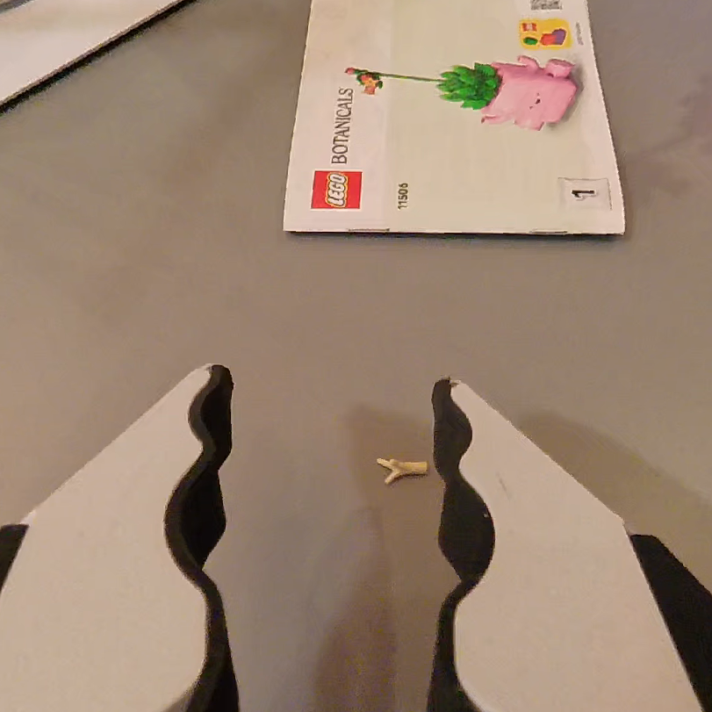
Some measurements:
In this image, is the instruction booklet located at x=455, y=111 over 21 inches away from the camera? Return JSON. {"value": false}
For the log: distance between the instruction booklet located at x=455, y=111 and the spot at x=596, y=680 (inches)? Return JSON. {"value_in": 8.4}
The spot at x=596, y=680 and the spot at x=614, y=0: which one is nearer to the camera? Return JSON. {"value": "spot at x=596, y=680"}
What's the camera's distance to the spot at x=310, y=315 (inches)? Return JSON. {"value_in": 8.3}
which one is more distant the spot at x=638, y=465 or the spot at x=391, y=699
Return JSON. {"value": "spot at x=638, y=465"}
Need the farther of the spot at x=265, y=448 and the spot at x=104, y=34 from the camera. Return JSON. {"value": "spot at x=104, y=34"}
